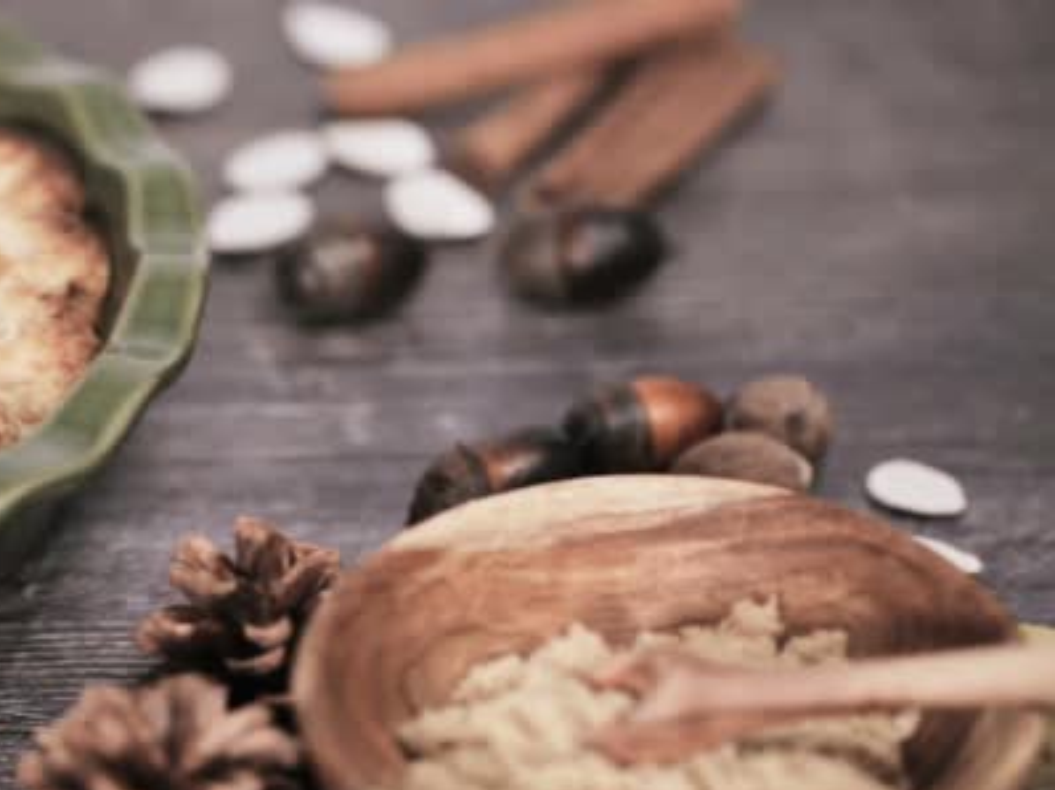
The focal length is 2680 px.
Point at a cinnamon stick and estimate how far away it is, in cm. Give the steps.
Location: (658, 125)
Edges: (536, 200), (764, 54)
Span in the image = √((764 − 536)² + (200 − 54)²) = 271 px
True span ≈ 6.3 cm
Depth = focal length × true span / span in the image = 2680 × 6.3 / 271 = 62.3 cm
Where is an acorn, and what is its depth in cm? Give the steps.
Location: (494, 470)
Edges: (414, 494), (573, 446)
Span in the image = √((573 − 414)² + (494 − 446)²) = 166 px
True span ≈ 3.1 cm
Depth = focal length × true span / span in the image = 2680 × 3.1 / 166 = 50.0 cm
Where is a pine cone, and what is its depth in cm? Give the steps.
Location: (239, 603)
Edges: (149, 653), (330, 550)
Span in the image = √((330 − 149)² + (653 − 550)²) = 208 px
True span ≈ 3.5 cm
Depth = focal length × true span / span in the image = 2680 × 3.5 / 208 = 45.1 cm
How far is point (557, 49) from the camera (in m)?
0.638
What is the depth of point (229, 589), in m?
0.455
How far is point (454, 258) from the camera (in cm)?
59.4
